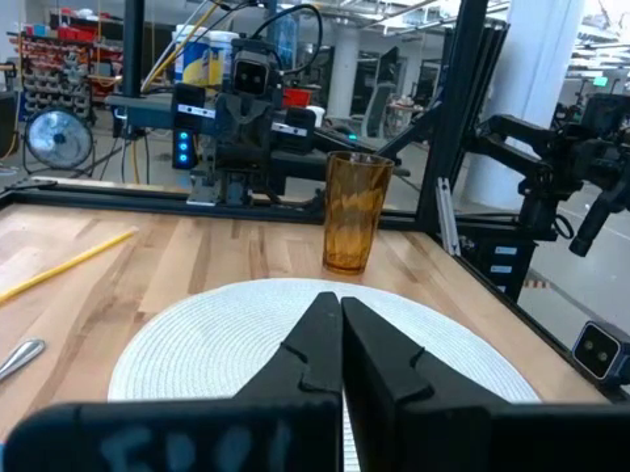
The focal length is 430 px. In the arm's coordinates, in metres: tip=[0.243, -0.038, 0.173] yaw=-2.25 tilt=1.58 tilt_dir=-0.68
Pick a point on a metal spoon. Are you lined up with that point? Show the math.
Metal spoon: at (29, 349)
Where the gripper would land if lowered straight down: below the picture
Offset right in the picture ≈ -0.206 m
Offset up in the picture ≈ 0.180 m
Picture right, in the arm's axes = (cos(yaw), sin(yaw)) = (cos(-2.25), sin(-2.25)) = (-0.628, -0.778)
Picture up, in the arm's axes = (-sin(yaw), cos(yaw)) = (0.778, -0.628)
Move = offset right · picture right + offset up · picture up = -0.206 · (-0.628, -0.778) + 0.180 · (0.778, -0.628) = (0.269, 0.047) m
New position = tip + move = (0.243, -0.038) + (0.269, 0.047) = (0.512, 0.009) m
Length of the move = √(0.269² + 0.047²) = 0.273 m
Lined up (within 0.02 m)? 0.273 ≥ 0.02, so no
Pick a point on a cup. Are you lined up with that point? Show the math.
Cup: at (358, 175)
Where the gripper would land if lowered straight down: below the picture
Offset right in the picture ≈ 0.055 m
Offset up in the picture ≈ 0.398 m
Picture right, in the arm's axes = (cos(yaw), sin(yaw)) = (cos(-2.25), sin(-2.25)) = (-0.628, -0.778)
Picture up, in the arm's axes = (-sin(yaw), cos(yaw)) = (0.778, -0.628)
Move = offset right · picture right + offset up · picture up = 0.055 · (-0.628, -0.778) + 0.398 · (0.778, -0.628) = (0.275, -0.293) m
New position = tip + move = (0.243, -0.038) + (0.275, -0.293) = (0.518, -0.331) m
Length of the move = √(0.275² + (-0.293)²) = 0.402 m
Lined up (within 0.02 m)? 0.402 ≥ 0.02, so no
